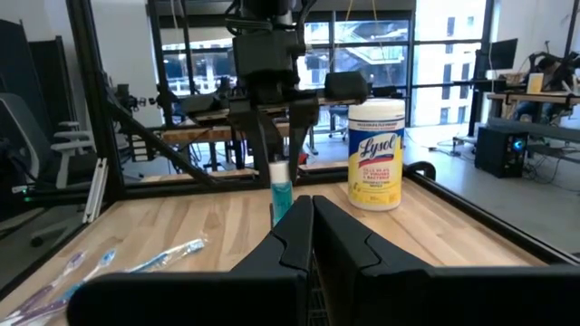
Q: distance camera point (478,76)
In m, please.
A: 3.726 m
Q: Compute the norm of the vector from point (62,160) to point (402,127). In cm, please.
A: 240.8 cm
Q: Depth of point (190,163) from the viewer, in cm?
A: 71.1 cm
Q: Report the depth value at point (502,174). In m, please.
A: 2.898 m
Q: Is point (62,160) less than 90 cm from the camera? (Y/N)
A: N
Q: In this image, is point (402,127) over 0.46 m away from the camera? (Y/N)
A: Y
